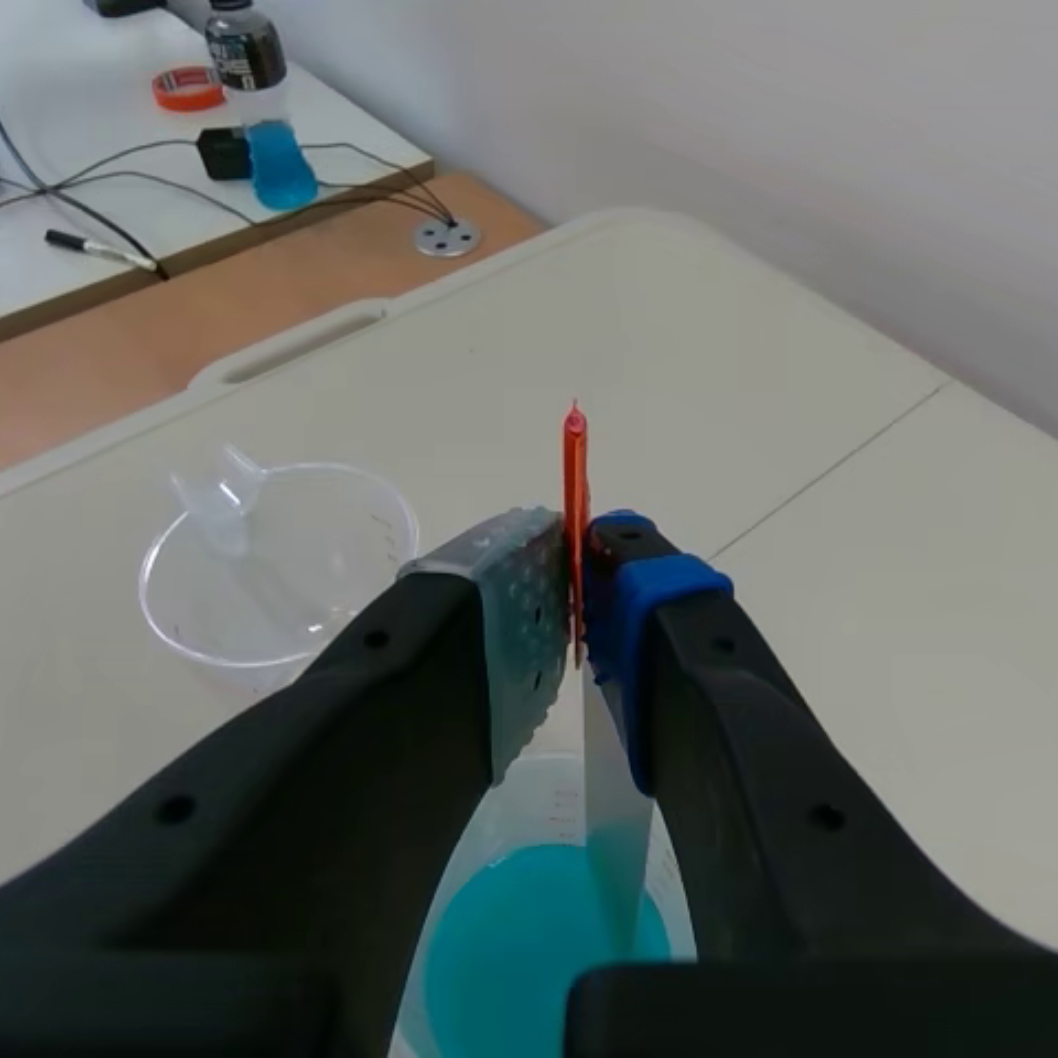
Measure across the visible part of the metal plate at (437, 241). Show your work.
Real size ≈ 7.1 cm
Edge pixels: (415, 236), (479, 236)
Apparent size = 479 − 415 = 64 px
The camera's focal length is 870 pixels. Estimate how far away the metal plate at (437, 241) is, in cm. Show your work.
Depth = focal length × real size ÷ apparent size = 870 × 7.1 ÷ 64 = 96.5 cm
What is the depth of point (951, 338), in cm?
67.3
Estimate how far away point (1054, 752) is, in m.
0.370
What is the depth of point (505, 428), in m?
0.470
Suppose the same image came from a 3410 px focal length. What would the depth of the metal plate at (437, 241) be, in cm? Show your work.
Depth = focal length × real size ÷ apparent size = 3410 × 7.1 ÷ 64 = 378.3 cm
